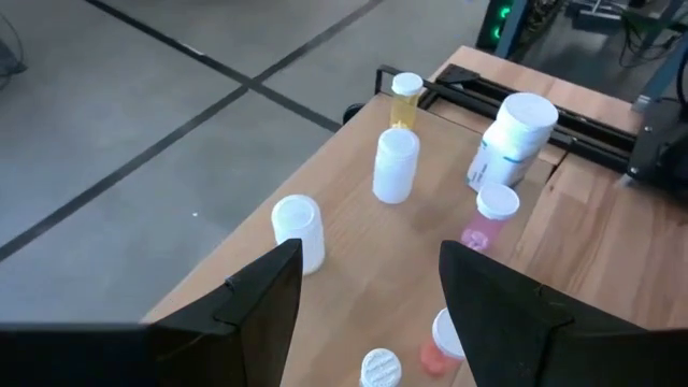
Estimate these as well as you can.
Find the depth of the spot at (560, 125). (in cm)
That's 56.6 centimetres.
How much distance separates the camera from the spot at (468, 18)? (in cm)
Approximately 248.0 centimetres.
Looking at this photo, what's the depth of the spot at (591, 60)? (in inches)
Close to 78.1 inches.
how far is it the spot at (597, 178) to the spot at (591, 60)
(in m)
The distance is about 1.962 metres.
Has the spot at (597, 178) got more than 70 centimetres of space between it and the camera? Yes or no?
no
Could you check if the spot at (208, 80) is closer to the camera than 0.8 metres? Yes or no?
no
